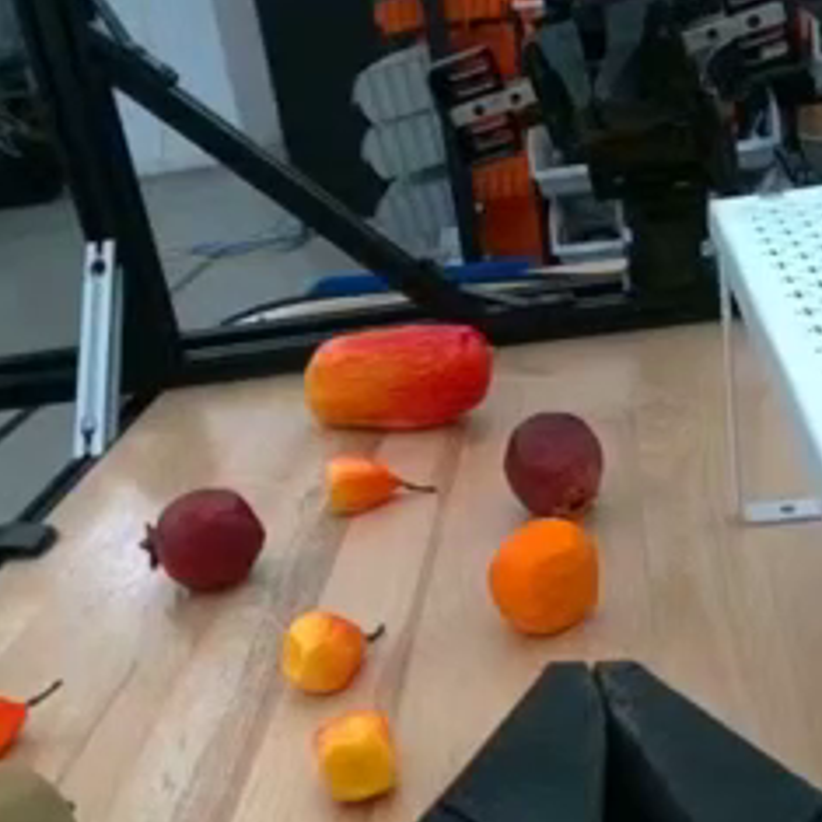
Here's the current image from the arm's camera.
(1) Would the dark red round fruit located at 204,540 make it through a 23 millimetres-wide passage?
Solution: No
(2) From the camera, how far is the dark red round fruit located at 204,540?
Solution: It's roughly 50.0 centimetres from the lens.
